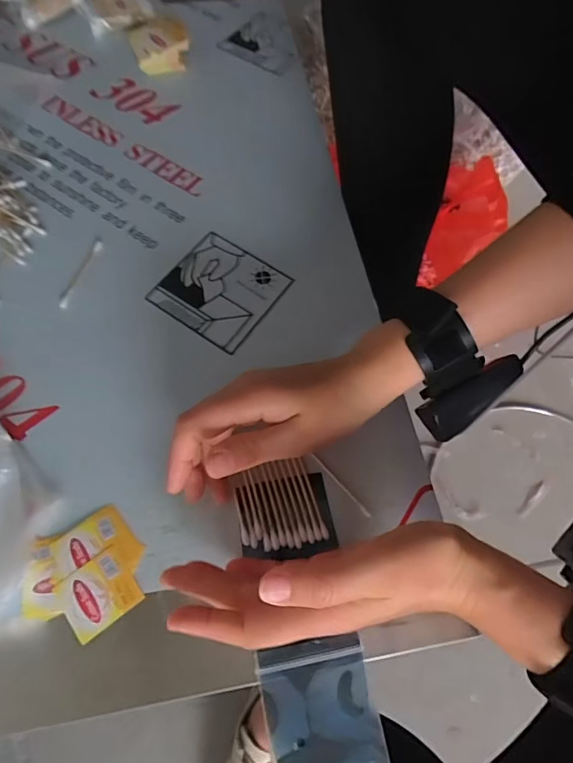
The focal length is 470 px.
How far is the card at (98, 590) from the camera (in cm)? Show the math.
Opposite edges: (63, 615), (139, 556)
True span: about 5.9 cm
Span in the image = sqrt((139 - 63)^2 + (615 - 556)^2) = 96 px
Distance from the camera = focal length * true span / span in the image = 470 * 5.9 / 96 = 28.9 cm
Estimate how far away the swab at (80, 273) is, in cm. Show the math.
Opposite edges: (101, 240), (59, 308)
True span: about 6.7 cm
Span in the image = sqrt((101 - 59)^2 + (308 - 240)^2) = 80 px
Distance from the camera = focal length * true span / span in the image = 470 * 6.7 / 80 = 39.4 cm
